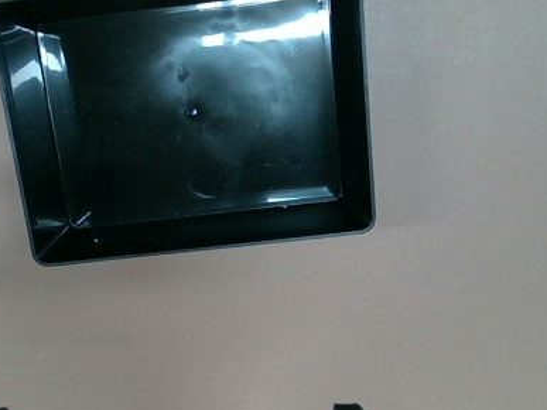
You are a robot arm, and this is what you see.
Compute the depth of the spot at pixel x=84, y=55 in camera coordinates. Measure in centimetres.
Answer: Estimated at 55.3 centimetres.
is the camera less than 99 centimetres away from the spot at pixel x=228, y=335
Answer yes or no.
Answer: yes
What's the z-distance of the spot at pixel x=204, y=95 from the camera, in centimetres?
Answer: 57.1 centimetres.
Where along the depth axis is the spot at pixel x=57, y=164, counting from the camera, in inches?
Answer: 22.2 inches, roughly.
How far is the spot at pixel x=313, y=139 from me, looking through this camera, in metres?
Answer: It's roughly 0.590 metres from the lens.
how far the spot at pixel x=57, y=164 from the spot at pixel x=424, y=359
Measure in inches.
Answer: 18.5 inches or so.
